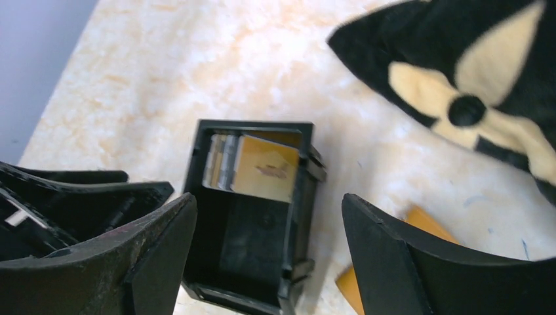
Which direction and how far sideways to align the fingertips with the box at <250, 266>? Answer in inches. 1.0 inches to the left
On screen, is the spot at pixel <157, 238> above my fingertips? no
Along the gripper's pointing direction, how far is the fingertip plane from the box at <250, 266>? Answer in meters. about 0.030 meters
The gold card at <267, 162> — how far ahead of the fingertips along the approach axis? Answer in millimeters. about 96 millimeters
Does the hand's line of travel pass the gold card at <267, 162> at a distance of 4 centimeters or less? no
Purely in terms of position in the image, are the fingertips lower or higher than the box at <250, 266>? higher
